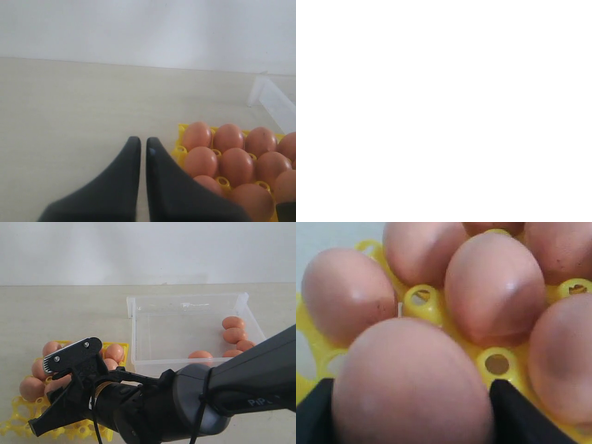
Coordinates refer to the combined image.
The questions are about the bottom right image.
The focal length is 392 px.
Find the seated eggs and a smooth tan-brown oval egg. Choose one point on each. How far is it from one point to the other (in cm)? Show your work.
Seated eggs: pixel (494, 283), depth ≈ 15.1 cm
Smooth tan-brown oval egg: pixel (412, 431), depth ≈ 9.0 cm
Difference across the image ≈ 4.8 cm
Depth difference = 15.1 - 9.0 = 6.1 cm
Total distance = √(difference across the image² + depth difference²) = √(4.8² + 6.1²) = 7.8 cm
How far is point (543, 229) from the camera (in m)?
0.17
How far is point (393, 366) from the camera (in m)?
0.10
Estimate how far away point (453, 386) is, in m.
0.10
